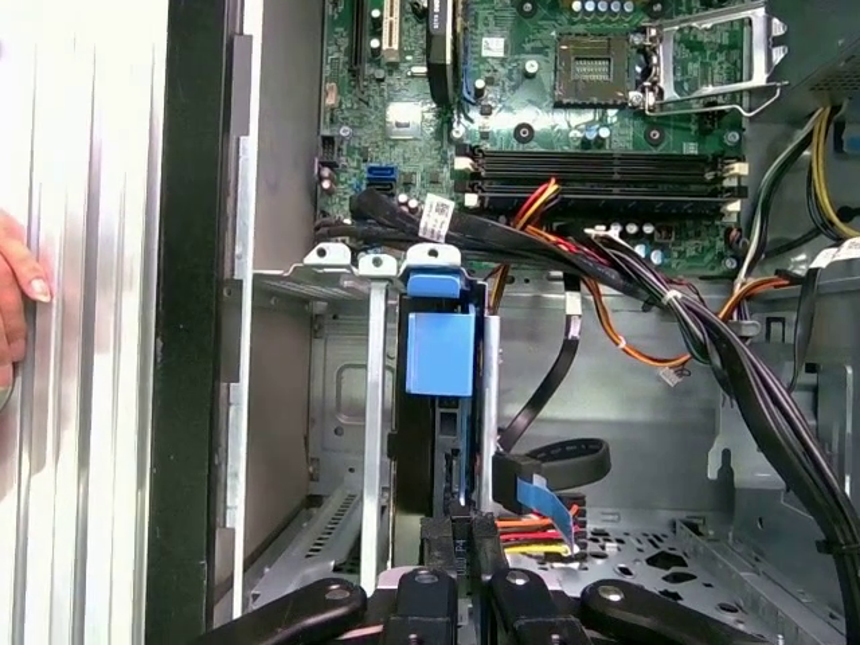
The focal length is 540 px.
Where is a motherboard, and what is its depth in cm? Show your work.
Location: (466, 101)
Edges: (320, 138), (743, 138)
Apparent span = 743 - 320 = 423 px
True span ≈ 24.2 cm
Distance from the camera = focal length × true span / apparent span = 540 × 24.2 / 423 = 30.9 cm
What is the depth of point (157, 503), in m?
0.157
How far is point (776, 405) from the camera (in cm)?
21.4
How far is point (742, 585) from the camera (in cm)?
23.0
